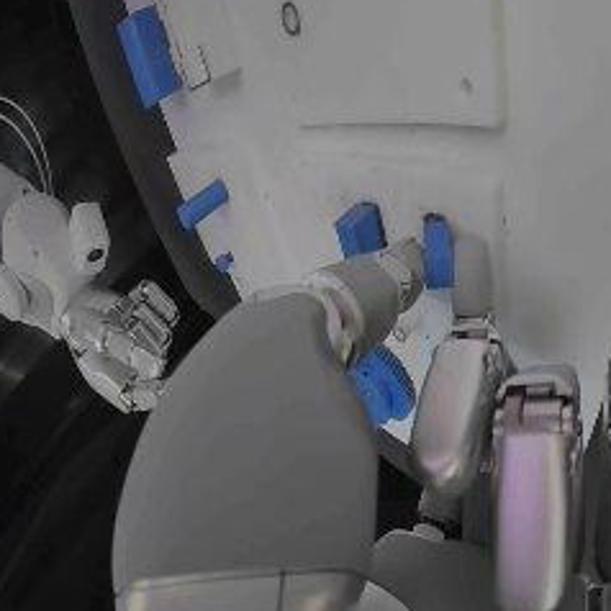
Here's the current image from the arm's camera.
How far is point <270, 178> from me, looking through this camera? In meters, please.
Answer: approximately 0.229 meters
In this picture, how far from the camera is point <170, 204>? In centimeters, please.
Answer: approximately 45.8 centimeters
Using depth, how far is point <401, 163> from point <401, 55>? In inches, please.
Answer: approximately 1.4 inches
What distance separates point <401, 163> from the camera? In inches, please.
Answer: approximately 5.2 inches
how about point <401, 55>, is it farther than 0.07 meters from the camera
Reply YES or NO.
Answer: YES
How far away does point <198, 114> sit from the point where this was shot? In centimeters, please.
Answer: approximately 26.6 centimeters
